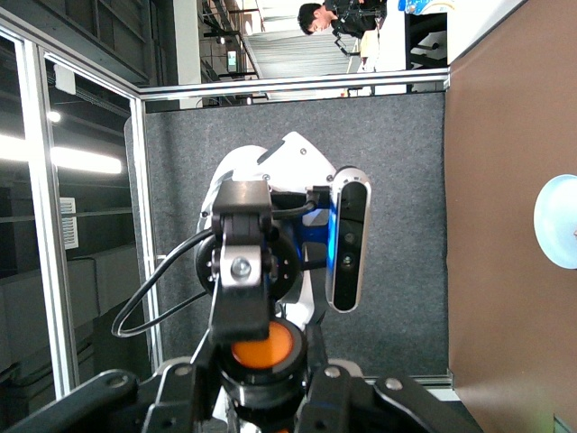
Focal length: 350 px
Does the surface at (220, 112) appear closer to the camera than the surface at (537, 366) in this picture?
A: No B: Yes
A
